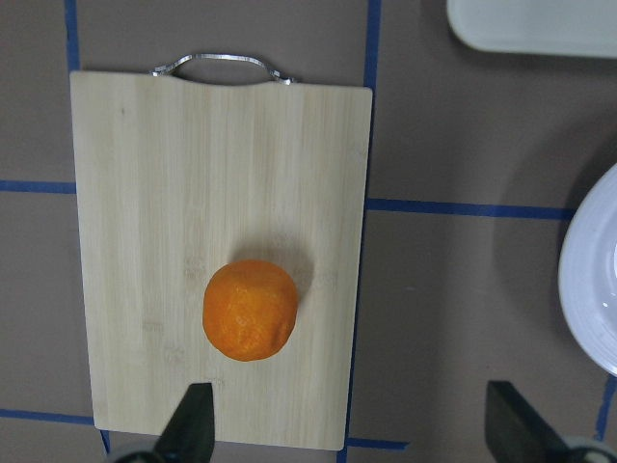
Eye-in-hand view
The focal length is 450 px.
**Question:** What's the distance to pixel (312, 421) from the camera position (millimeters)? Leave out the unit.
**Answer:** 418

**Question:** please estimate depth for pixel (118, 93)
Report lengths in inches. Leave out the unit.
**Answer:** 13.7

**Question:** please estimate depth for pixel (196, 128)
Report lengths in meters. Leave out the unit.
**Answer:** 0.352

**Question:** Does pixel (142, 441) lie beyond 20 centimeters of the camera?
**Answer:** yes

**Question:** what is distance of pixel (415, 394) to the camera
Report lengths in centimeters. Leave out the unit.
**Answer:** 42.2

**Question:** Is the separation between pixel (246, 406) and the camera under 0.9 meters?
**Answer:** yes

